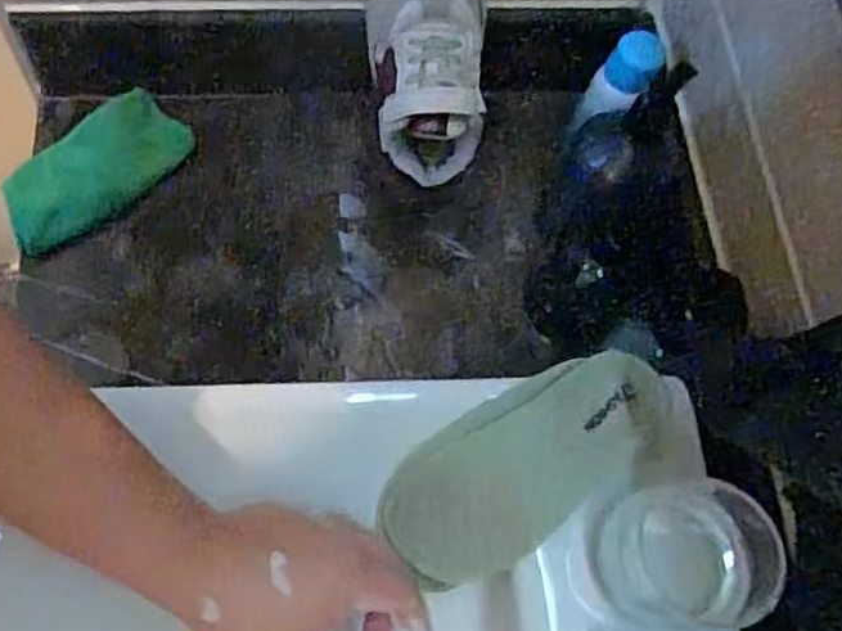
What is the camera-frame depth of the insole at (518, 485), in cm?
49.8
